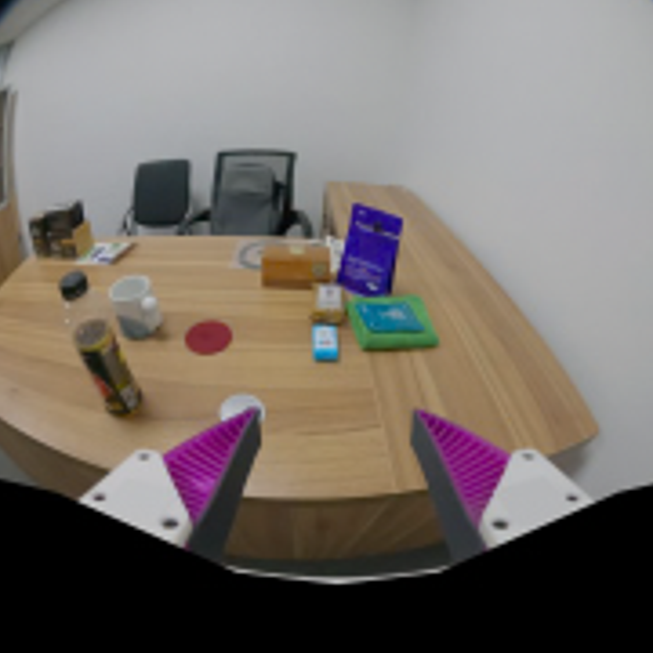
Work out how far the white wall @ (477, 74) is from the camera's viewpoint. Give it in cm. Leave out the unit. 78.3
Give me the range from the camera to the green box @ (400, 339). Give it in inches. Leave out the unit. 22.9
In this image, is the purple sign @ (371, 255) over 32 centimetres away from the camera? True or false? true
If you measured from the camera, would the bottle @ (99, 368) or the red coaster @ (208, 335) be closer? bottle
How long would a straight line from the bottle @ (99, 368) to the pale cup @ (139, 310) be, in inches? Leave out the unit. 7.5
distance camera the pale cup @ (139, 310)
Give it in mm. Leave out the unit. 507
